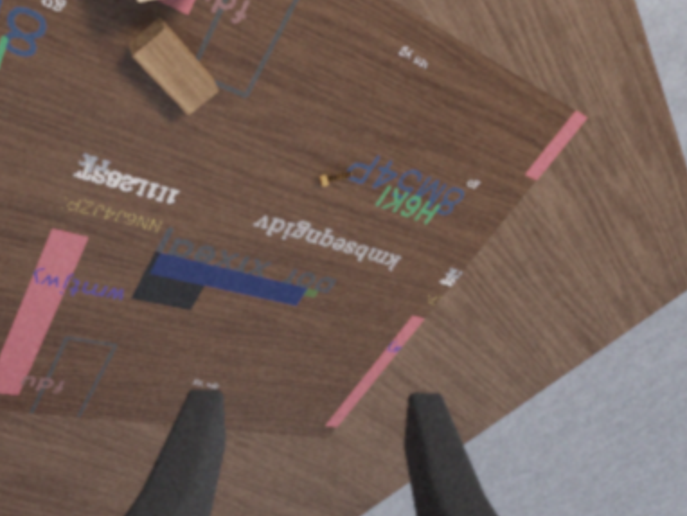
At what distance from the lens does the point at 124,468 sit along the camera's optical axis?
514 mm

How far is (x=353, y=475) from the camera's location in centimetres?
64.5

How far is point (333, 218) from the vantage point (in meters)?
0.42

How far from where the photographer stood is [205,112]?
0.35m

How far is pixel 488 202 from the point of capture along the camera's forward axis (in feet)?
1.52

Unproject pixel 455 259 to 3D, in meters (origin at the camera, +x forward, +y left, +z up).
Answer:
(0.492, -0.083, -0.002)

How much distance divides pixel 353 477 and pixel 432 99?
0.40 metres

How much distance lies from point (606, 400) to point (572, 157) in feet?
7.68

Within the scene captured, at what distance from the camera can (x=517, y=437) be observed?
249.8 centimetres

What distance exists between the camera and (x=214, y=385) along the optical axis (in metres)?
0.49

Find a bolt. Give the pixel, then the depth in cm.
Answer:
[333,178], 39.9 cm

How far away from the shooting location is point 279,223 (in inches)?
16.23

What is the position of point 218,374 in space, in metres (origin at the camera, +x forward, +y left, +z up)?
(0.481, 0.092, -0.086)

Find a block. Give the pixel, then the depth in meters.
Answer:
[173, 67], 0.312 meters

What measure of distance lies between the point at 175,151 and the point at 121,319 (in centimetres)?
12.4
